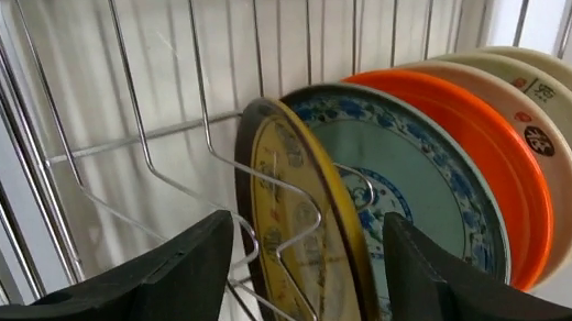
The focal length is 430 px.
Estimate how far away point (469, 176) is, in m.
0.172
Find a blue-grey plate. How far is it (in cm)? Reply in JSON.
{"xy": [424, 179], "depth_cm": 19.1}
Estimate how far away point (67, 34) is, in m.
0.187
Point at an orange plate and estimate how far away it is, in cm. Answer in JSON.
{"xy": [501, 157], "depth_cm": 19.4}
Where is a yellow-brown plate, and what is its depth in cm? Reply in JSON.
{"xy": [303, 279], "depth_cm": 19.9}
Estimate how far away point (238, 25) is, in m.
0.229
